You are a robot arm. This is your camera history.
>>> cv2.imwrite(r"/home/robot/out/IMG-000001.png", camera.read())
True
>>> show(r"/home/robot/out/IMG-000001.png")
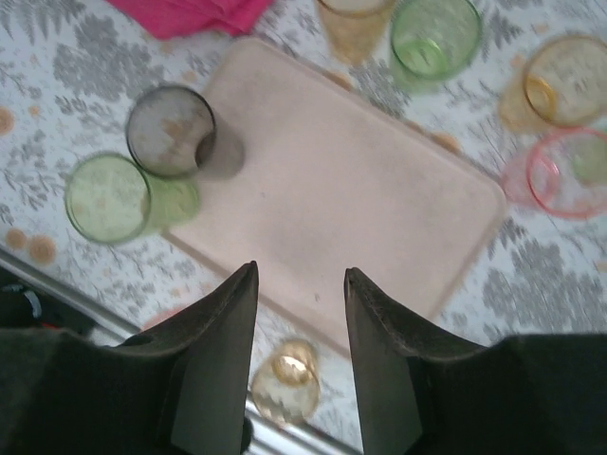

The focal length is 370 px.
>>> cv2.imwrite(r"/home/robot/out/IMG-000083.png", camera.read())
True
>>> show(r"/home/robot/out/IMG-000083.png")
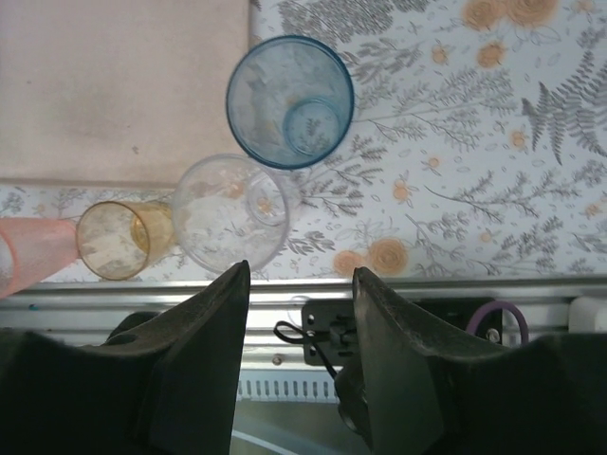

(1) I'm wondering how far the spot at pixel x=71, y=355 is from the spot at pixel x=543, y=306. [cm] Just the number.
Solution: 42.2
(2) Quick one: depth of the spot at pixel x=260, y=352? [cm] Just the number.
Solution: 41.4
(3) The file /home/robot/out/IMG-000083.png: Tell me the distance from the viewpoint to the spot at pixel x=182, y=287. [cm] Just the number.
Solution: 41.8
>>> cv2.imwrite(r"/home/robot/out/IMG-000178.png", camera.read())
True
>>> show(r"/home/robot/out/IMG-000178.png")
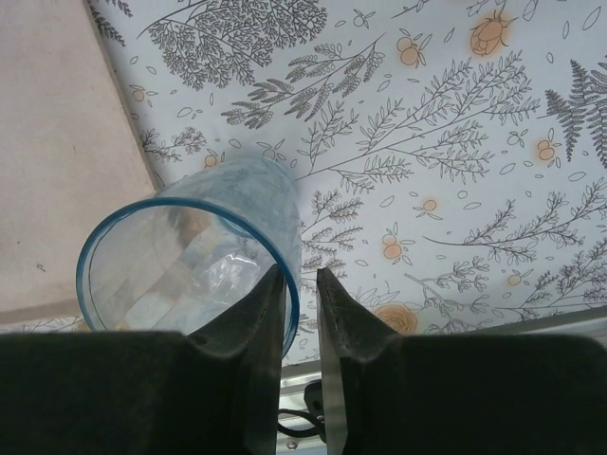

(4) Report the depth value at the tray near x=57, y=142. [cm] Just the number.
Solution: 25.8
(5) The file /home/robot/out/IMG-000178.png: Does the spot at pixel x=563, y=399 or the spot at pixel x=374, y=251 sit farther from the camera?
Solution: spot at pixel x=374, y=251
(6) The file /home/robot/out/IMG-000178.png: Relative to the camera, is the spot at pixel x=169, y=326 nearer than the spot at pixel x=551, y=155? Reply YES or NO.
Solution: YES.
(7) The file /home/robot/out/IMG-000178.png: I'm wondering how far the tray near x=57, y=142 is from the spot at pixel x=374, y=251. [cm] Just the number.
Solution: 23.8
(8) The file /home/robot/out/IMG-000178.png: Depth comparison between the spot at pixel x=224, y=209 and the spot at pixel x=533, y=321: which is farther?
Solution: spot at pixel x=533, y=321
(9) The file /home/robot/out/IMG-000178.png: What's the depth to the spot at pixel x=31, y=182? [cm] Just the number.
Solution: 27.2
